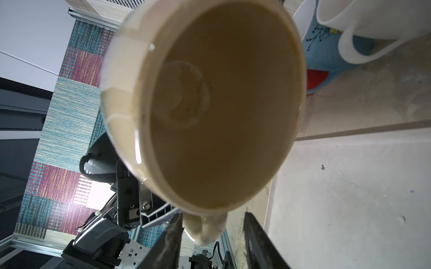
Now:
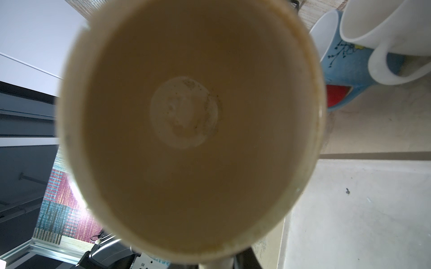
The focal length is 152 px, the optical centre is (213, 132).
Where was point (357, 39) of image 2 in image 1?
[330, 21]
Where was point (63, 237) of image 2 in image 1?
[48, 230]
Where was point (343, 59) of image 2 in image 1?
[320, 43]
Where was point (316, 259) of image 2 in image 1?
[295, 230]
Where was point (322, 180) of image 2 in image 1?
[302, 160]
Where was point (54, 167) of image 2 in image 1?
[36, 160]
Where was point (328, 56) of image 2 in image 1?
[306, 40]
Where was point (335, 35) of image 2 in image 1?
[312, 19]
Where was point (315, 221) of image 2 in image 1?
[295, 197]
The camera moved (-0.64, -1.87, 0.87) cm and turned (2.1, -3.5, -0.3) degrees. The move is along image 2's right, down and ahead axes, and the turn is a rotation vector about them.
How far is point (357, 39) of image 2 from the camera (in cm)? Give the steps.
In image 1: (330, 21)
Lens distortion: small, but non-square pixels can throw off triangulation
Depth ≈ 14.5 cm
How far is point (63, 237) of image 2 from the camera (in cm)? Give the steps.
In image 1: (48, 230)
Lens distortion: small, but non-square pixels can throw off triangulation
Depth ≈ 73.1 cm
